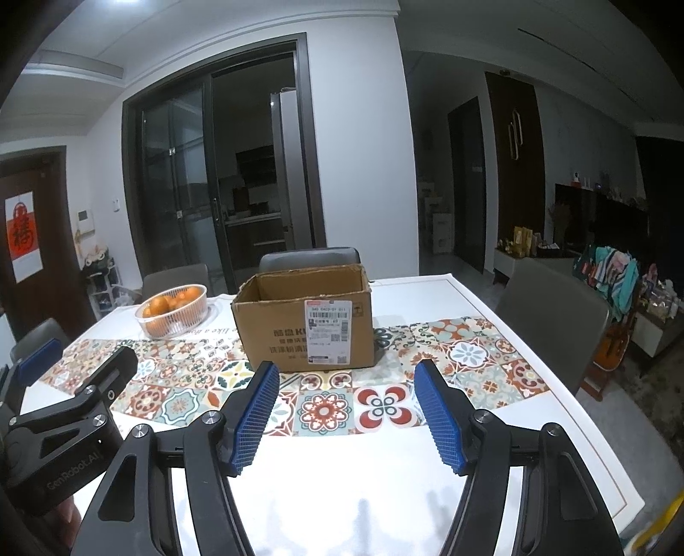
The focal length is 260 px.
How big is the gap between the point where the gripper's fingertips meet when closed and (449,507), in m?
0.246

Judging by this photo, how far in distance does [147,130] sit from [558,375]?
2.652m

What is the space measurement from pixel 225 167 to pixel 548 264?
13.954 ft

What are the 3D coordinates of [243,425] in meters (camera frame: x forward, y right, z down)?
(0.079, -0.036, 0.046)

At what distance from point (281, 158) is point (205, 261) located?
0.953m

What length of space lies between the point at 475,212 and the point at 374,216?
6.527 feet

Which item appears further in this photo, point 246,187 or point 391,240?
point 246,187

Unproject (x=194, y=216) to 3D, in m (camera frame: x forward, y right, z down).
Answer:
(1.657, -1.116, -0.575)

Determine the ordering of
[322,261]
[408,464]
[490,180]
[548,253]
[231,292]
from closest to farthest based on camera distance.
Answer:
1. [408,464]
2. [322,261]
3. [231,292]
4. [548,253]
5. [490,180]

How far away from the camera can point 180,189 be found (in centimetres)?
156.6

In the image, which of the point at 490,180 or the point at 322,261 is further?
the point at 490,180

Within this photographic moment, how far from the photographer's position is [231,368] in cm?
48.9

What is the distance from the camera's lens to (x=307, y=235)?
174.0 centimetres

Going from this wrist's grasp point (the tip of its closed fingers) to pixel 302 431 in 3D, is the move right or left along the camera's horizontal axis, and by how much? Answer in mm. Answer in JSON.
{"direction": "left", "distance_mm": 63}

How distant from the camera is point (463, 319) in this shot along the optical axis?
58.0 centimetres

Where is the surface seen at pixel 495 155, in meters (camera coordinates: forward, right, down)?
(2.049, 1.492, -1.385)

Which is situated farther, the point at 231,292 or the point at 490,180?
the point at 490,180

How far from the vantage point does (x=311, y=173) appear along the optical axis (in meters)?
1.476

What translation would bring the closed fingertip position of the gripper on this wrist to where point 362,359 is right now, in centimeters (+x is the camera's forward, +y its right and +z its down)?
(32.6, 2.8, 7.8)

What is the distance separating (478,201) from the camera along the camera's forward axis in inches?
106.80

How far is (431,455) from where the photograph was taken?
28.1 cm

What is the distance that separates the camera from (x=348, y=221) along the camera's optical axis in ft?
5.205

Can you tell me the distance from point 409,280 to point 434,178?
3348 mm

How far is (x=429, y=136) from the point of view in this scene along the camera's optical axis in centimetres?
323.3

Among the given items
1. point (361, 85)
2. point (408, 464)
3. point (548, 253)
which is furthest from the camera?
point (548, 253)

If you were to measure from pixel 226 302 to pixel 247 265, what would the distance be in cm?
298.9

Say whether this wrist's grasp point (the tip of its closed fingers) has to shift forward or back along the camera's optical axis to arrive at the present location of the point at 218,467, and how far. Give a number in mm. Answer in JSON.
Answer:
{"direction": "back", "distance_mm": 71}
